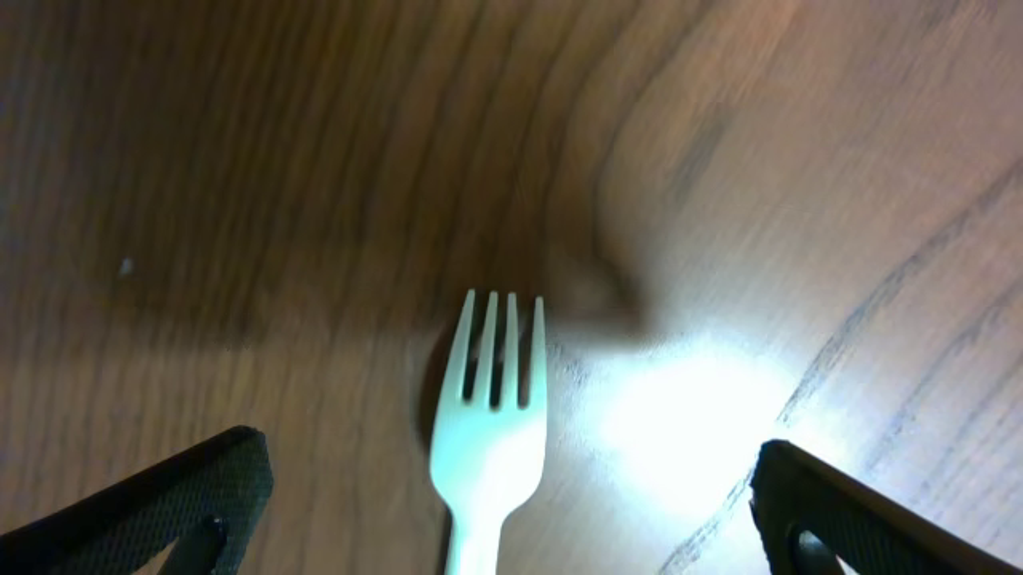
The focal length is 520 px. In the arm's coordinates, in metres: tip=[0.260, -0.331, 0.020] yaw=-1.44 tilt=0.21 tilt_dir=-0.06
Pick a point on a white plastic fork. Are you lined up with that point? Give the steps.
White plastic fork: pixel (488, 441)
Going straight down, the gripper lands at: (503, 422)
Gap right in the image ≈ -0.004 m
Gap up in the image ≈ -0.005 m
Image right, in the arm's axes = (cos(yaw), sin(yaw)) = (cos(-1.44), sin(-1.44)) = (0.130, -0.991)
Image up, in the arm's axes = (-sin(yaw), cos(yaw)) = (0.991, 0.130)
Move = gap right · image right + gap up · image up = -0.004 · (0.130, -0.991) + (-0.005) · (0.991, 0.130) = (-0.005, 0.003) m
Target = tip + move = (0.260, -0.331) + (-0.005, 0.003) = (0.255, -0.328) m
Distance to move = √((-0.005)² + 0.003²) = 0.006 m
Lined up (within 0.02 m)? 0.006 < 0.02, so yes
